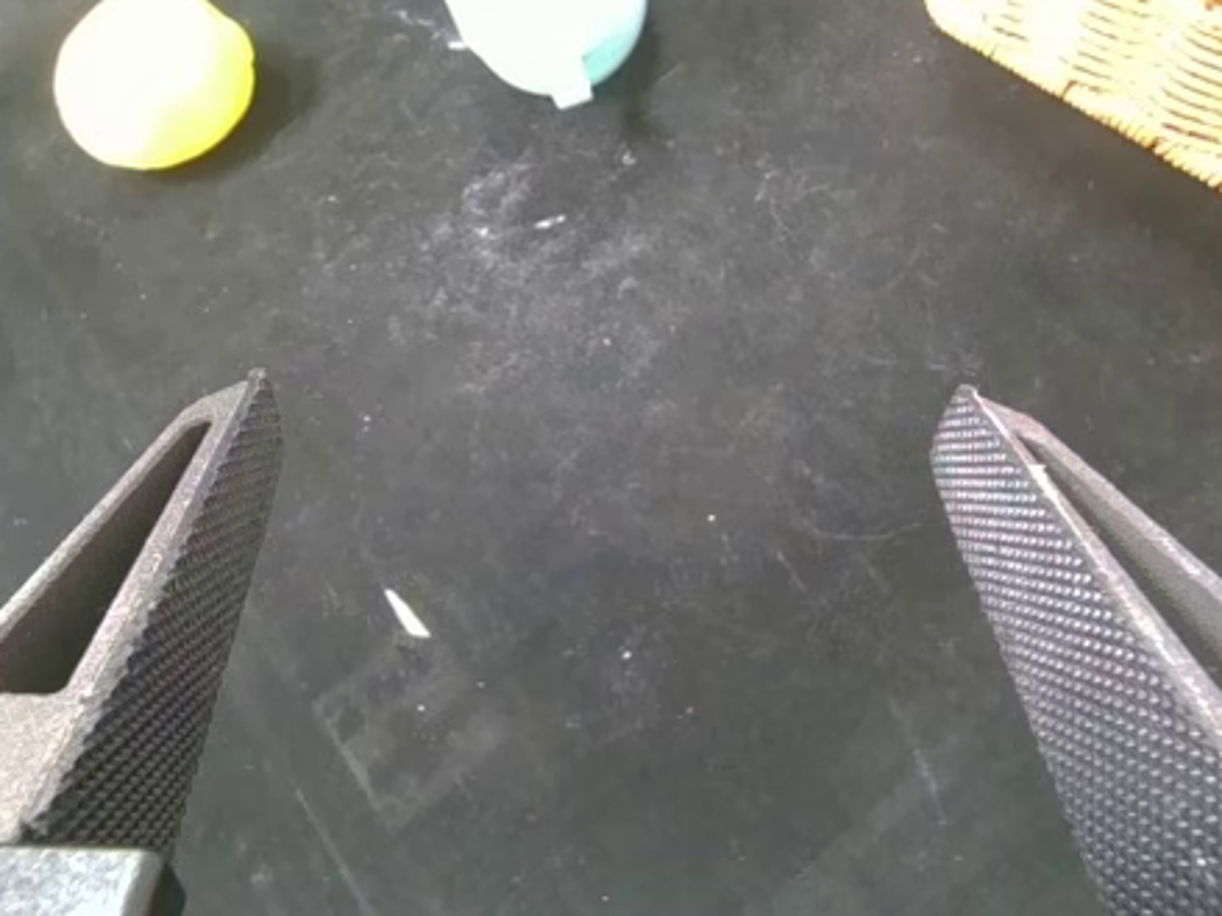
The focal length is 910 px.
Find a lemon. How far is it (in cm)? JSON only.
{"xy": [151, 84], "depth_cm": 36.1}
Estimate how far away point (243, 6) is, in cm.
41.9
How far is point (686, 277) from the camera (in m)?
0.310
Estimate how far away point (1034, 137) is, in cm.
29.0
